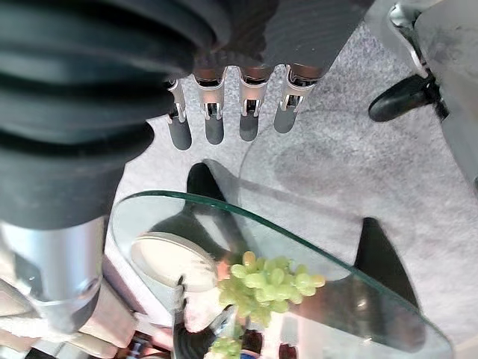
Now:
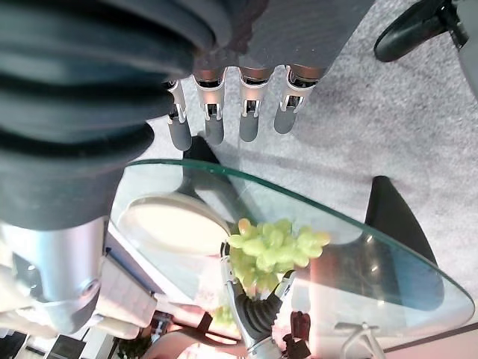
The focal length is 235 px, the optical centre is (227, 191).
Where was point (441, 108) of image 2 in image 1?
[425, 165]
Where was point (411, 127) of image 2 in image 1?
[399, 178]
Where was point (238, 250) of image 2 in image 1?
[238, 279]
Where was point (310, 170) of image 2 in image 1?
[305, 205]
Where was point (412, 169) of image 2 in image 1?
[399, 214]
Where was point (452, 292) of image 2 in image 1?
[433, 336]
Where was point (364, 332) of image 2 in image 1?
out of view
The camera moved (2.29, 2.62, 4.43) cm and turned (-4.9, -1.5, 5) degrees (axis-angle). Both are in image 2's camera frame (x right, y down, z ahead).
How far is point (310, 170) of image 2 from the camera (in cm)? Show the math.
Same point in image 1: (305, 205)
Lens distortion: small
Without the rotation = (305, 205) rotated by (4.9, 1.5, -5) degrees = (312, 178)
Disparity in y = 178 - 170 = 8 px, too small to triangulate
Depth ≈ 80.4 cm
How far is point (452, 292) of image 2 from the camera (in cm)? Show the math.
Same point in image 1: (433, 336)
Lens distortion: small
Without the rotation = (433, 336) rotated by (4.9, 1.5, -5) degrees = (445, 295)
Disparity in x = 445 - 452 = -7 px, too small to triangulate
Depth ≈ 43.2 cm
